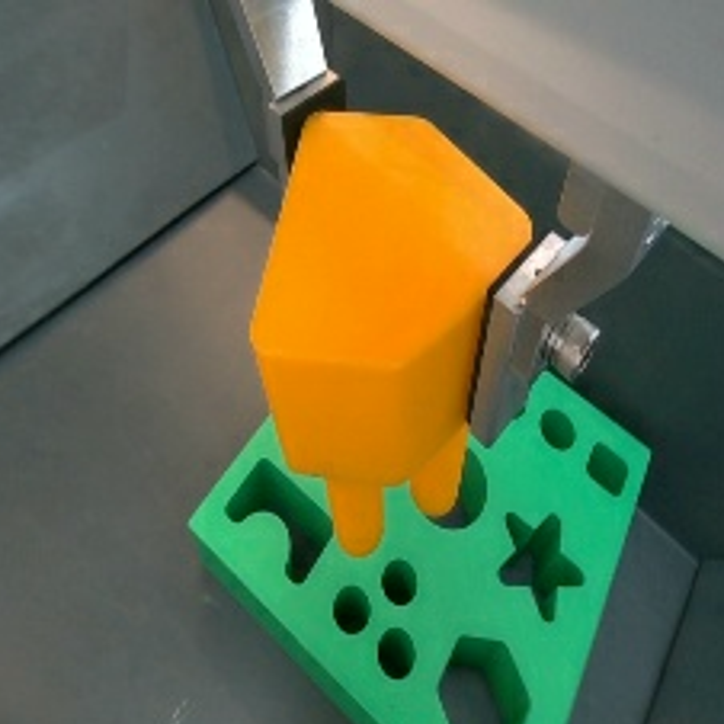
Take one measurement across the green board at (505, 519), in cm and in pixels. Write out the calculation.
Actual size ≈ 24.2 cm
Opposite edges: (325, 691), (606, 424)
Size in the image = √((606 − 325)² + (691 − 424)²) = 388 px
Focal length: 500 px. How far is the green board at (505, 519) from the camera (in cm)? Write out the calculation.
Distance from the camera = focal length × actual size ÷ size in the image = 500 × 24.2 ÷ 388 = 31.2 cm
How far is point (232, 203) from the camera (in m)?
0.50
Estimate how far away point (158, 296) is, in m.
0.44
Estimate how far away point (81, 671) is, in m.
0.31
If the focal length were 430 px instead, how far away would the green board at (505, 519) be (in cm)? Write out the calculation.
Distance from the camera = focal length × actual size ÷ size in the image = 430 × 24.2 ÷ 388 = 26.8 cm
